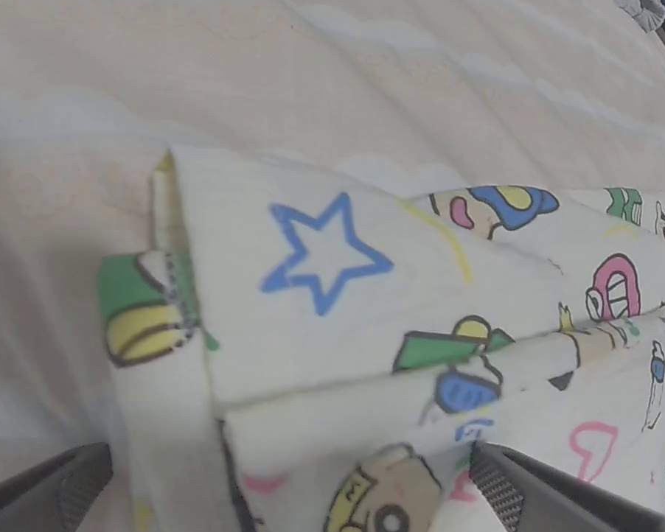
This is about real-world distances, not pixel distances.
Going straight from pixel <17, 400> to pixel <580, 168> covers 25.2 cm.
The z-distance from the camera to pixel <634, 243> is 15.9 cm.
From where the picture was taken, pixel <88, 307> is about 7.8 cm away.
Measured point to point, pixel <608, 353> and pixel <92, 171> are 16.1 cm apart.
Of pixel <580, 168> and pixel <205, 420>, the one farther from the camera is pixel <580, 168>.
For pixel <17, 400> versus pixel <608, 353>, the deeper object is pixel <608, 353>.
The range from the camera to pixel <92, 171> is 8.5 cm.
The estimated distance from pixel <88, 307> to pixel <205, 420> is 3.9 cm.
